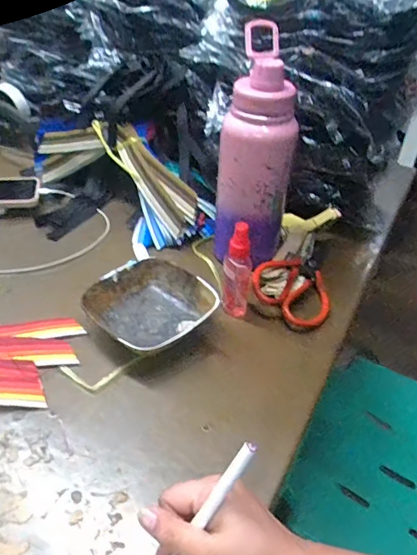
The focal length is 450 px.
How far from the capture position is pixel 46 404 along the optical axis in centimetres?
43.6

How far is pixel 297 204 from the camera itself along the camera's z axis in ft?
2.386

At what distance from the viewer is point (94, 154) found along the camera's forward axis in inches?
29.34

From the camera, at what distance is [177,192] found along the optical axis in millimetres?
641

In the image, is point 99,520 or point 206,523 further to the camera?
point 99,520

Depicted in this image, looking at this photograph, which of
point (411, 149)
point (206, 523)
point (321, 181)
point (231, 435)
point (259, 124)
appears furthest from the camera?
point (411, 149)

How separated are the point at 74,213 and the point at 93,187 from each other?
0.073 meters

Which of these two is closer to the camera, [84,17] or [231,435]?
[231,435]

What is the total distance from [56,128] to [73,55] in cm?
23.9

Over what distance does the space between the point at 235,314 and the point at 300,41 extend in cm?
35.7

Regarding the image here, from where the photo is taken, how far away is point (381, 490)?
0.720 metres

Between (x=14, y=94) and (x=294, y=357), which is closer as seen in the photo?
(x=294, y=357)

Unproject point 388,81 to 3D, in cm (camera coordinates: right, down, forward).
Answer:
(23.1, -25.2, 58.1)

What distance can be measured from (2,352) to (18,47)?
721 millimetres

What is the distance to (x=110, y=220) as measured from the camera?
27.56 inches

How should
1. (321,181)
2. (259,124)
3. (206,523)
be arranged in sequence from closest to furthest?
(206,523) < (259,124) < (321,181)

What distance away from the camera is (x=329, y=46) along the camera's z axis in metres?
0.565

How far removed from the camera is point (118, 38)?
780mm

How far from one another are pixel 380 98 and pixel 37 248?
511mm

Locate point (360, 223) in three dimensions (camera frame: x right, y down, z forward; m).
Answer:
(0.244, -0.087, 0.724)

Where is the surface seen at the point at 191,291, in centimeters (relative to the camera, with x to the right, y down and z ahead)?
(-2.0, 1.7, 54.3)

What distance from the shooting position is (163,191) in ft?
2.110

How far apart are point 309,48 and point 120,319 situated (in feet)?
1.356
